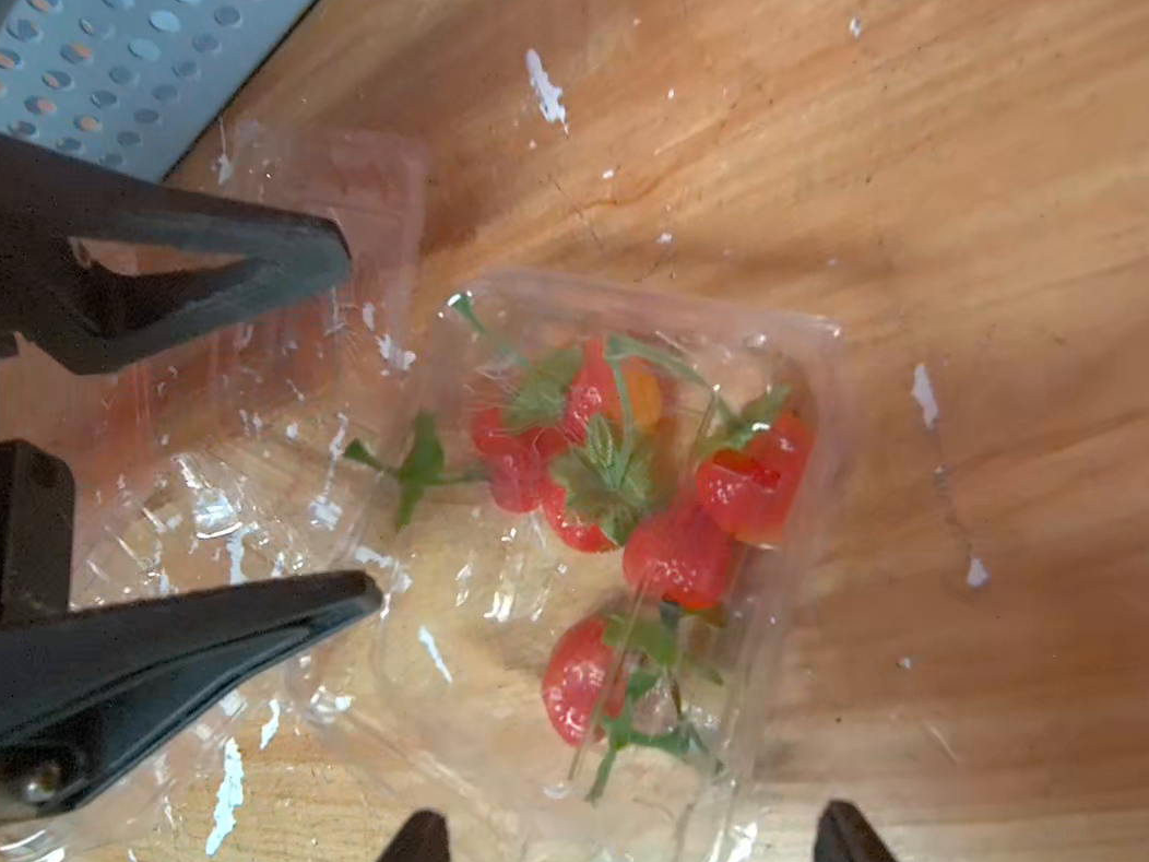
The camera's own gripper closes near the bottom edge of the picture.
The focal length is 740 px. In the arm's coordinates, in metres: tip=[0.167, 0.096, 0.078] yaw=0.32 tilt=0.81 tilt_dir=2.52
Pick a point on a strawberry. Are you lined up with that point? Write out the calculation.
Strawberry: pixel (677, 551)
Spot straight below the gripper: (814, 746)
Offset right in the picture ≈ -0.024 m
Offset up in the picture ≈ 0.038 m
Picture right, in the arm's axes = (cos(yaw), sin(yaw)) = (cos(0.32), sin(0.32)) = (0.949, 0.315)
Picture up, in the arm's axes = (-sin(yaw), cos(yaw)) = (-0.315, 0.949)
Move = offset right · picture right + offset up · picture up = -0.024 · (0.949, 0.315) + 0.038 · (-0.315, 0.949) = (-0.035, 0.029) m
Target = tip + move = (0.167, 0.096) + (-0.035, 0.029) = (0.132, 0.125) m
Distance to move = √((-0.035)² + 0.029²) = 0.045 m
Lined up (within 0.02 m)? 0.045 ≥ 0.02, so no
